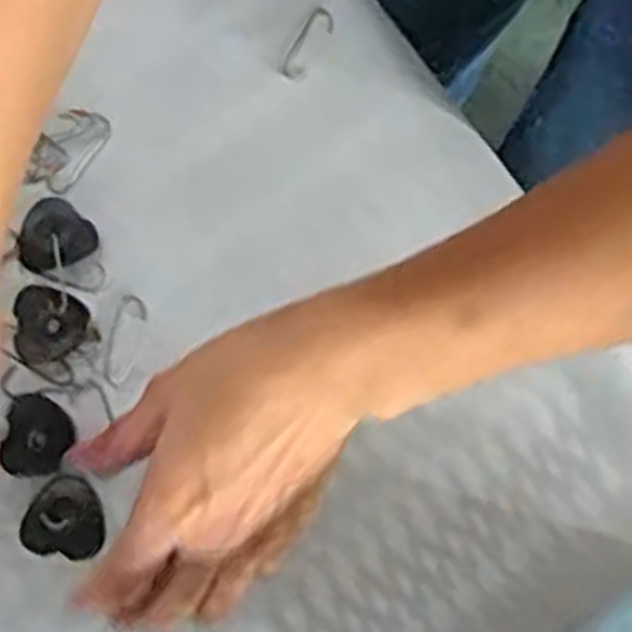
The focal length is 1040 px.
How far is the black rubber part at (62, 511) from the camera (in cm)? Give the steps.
Edge pixels: (67, 472), (67, 559)
Actual size ≈ 3.8 cm
Apparent size = 559 − 472 = 87 px
Depth = focal length × actual size ÷ apparent size = 1040 × 3.8 ÷ 87 = 45.4 cm
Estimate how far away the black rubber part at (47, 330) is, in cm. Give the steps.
Edge pixels: (38, 284), (38, 365)
Actual size ≈ 3.7 cm
Apparent size = 365 − 284 = 81 px
Depth = focal length × actual size ÷ apparent size = 1040 × 3.7 ÷ 81 = 47.5 cm
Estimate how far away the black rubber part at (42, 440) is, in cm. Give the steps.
Edge pixels: (37, 393), (37, 476)
Actual size ≈ 3.7 cm
Apparent size = 476 − 393 = 83 px
Depth = focal length × actual size ÷ apparent size = 1040 × 3.7 ÷ 83 = 46.4 cm
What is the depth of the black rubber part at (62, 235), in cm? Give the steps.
Edge pixels: (16, 238), (99, 238)
Actual size ≈ 3.9 cm
Apparent size = 99 − 16 = 83 px
Depth = focal length × actual size ÷ apparent size = 1040 × 3.9 ÷ 83 = 48.9 cm
